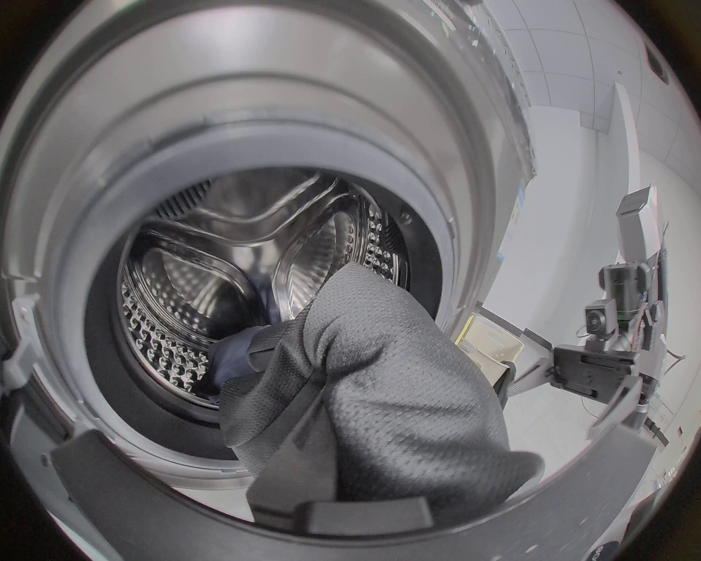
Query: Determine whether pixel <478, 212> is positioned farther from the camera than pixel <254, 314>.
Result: No
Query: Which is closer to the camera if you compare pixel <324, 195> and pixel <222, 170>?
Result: Pixel <222, 170>
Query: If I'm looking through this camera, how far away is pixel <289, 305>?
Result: 41.0 centimetres
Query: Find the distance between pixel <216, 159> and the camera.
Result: 4.8 centimetres
